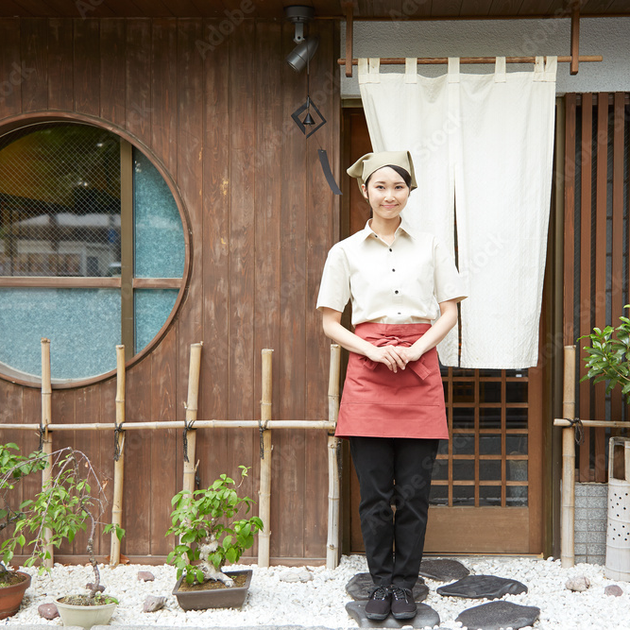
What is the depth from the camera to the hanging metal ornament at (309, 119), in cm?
371.3
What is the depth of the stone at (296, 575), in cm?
360.5
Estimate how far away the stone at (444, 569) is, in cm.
368.0
